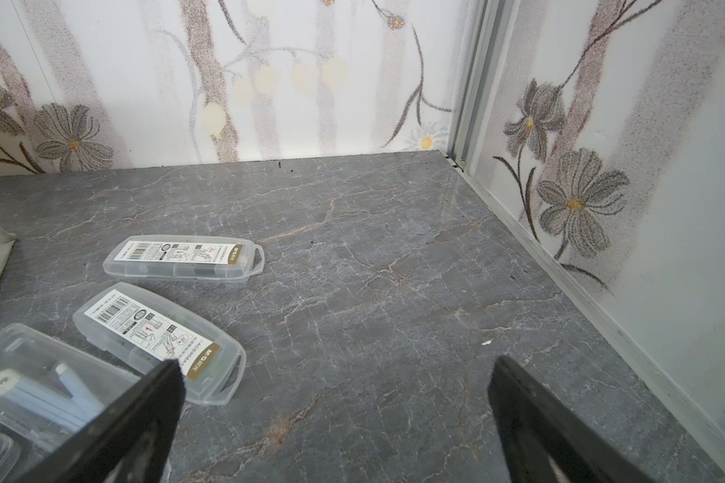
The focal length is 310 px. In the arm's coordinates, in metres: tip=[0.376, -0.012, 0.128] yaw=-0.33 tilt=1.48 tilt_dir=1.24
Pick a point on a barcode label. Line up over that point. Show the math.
Barcode label: at (158, 341)
Spot straight below the gripper: below the image
Gap right in the image ≈ -0.123 m
Gap up in the image ≈ 0.082 m
Image right, in the arm's axes = (cos(yaw), sin(yaw)) = (cos(-0.33), sin(-0.33)) = (0.946, -0.324)
Image up, in the arm's axes = (-sin(yaw), cos(yaw)) = (0.324, 0.946)
Move = gap right × image right + gap up × image up = -0.123 × (0.946, -0.324) + 0.082 × (0.324, 0.946) = (-0.090, 0.117) m
New position = tip + move = (0.376, -0.012) + (-0.090, 0.117) = (0.286, 0.105) m
Distance to move = √((-0.090)² + 0.117²) = 0.148 m
Lined up before the move (within 0.02 m)? 0.148 ≥ 0.02, so no
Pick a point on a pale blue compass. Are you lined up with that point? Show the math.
Pale blue compass: at (39, 397)
Spot straight below the gripper: below the image
Gap right in the image ≈ -0.188 m
Gap up in the image ≈ 0.051 m
Image right, in the arm's axes = (cos(yaw), sin(yaw)) = (cos(-0.33), sin(-0.33)) = (0.946, -0.324)
Image up, in the arm's axes = (-sin(yaw), cos(yaw)) = (0.324, 0.946)
Move = gap right × image right + gap up × image up = -0.188 × (0.946, -0.324) + 0.051 × (0.324, 0.946) = (-0.161, 0.109) m
New position = tip + move = (0.376, -0.012) + (-0.161, 0.109) = (0.215, 0.097) m
Distance to move = √((-0.161)² + 0.109²) = 0.194 m
Lined up (within 0.02 m)? 0.194 ≥ 0.02, so no
